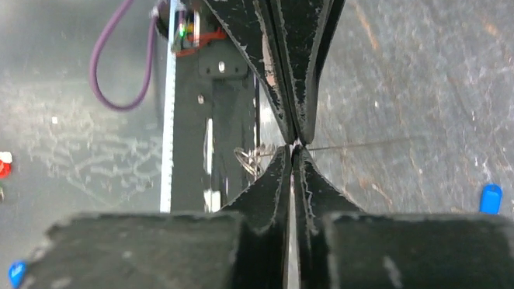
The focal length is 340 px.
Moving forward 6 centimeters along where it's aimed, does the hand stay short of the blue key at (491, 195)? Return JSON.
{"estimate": true}
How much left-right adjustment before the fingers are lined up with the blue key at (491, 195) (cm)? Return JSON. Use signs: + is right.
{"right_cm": 24.9}
